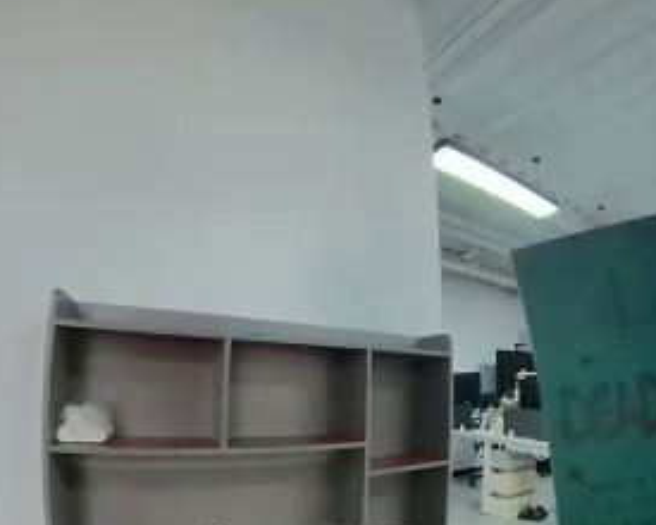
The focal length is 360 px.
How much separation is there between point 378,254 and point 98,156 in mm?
740

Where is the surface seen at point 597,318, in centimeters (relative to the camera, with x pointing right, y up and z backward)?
(18.3, -2.9, -20.9)

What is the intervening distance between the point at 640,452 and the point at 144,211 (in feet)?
2.920

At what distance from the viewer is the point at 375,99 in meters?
1.206

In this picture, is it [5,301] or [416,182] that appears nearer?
[5,301]

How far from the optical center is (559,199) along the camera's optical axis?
308.0cm

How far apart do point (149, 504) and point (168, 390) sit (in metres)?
0.248

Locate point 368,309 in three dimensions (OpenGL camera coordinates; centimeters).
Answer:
(10.8, -12.2, -95.2)

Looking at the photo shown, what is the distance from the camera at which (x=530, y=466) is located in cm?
262.0

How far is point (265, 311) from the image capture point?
32.52 inches

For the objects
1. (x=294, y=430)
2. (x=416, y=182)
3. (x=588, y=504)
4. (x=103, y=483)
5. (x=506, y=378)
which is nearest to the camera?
(x=588, y=504)

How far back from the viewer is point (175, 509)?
59.8 cm

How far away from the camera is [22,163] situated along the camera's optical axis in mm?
680

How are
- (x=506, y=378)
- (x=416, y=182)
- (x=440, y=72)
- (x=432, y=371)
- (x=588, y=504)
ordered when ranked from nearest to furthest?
1. (x=588, y=504)
2. (x=432, y=371)
3. (x=416, y=182)
4. (x=440, y=72)
5. (x=506, y=378)

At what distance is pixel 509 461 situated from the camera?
2.540 metres

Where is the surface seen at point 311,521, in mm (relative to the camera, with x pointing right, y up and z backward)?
(-43, -610, -708)

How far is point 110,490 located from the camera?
560mm

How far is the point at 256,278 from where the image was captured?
2.757ft

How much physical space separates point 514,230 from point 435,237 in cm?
292.9

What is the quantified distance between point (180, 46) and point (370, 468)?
1.198 m

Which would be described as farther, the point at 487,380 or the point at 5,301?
the point at 487,380

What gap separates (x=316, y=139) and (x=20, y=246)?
778 millimetres

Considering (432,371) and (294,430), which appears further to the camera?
(432,371)
